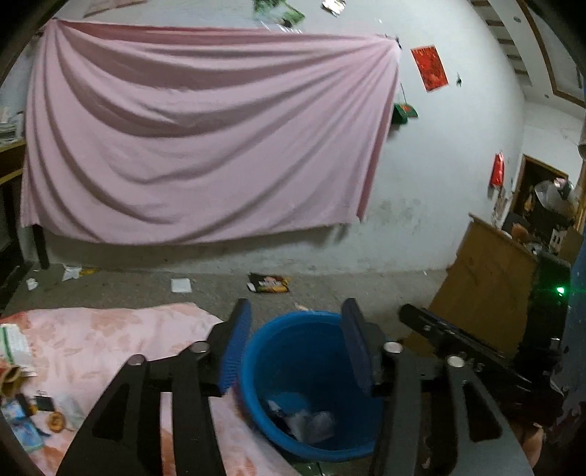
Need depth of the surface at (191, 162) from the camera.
Estimated at 77.6 centimeters.
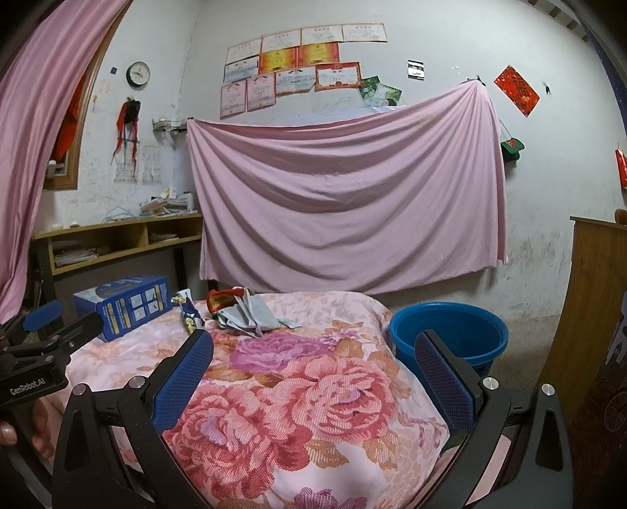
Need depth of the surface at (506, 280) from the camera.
Estimated at 111.1 centimeters.
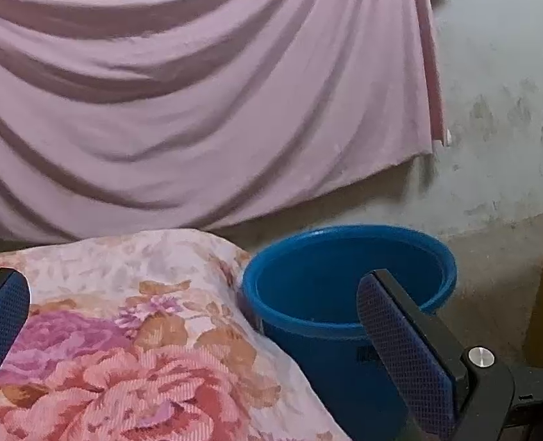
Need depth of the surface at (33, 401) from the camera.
Estimated at 19.6 centimeters.
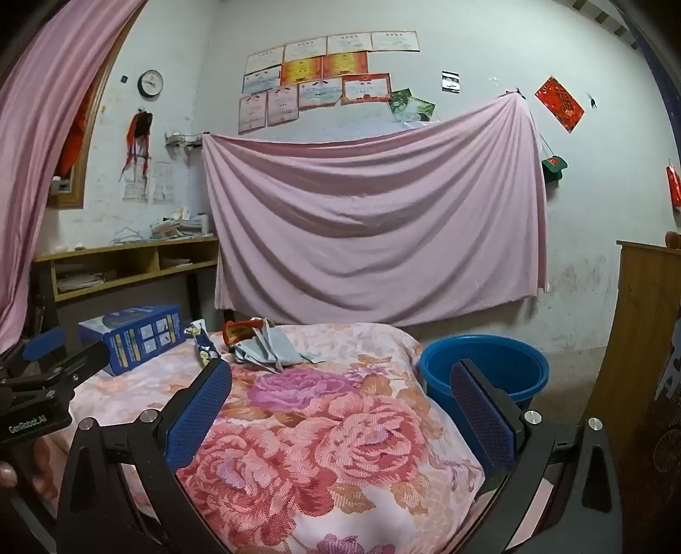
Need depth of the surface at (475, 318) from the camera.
Estimated at 123.3 centimeters.
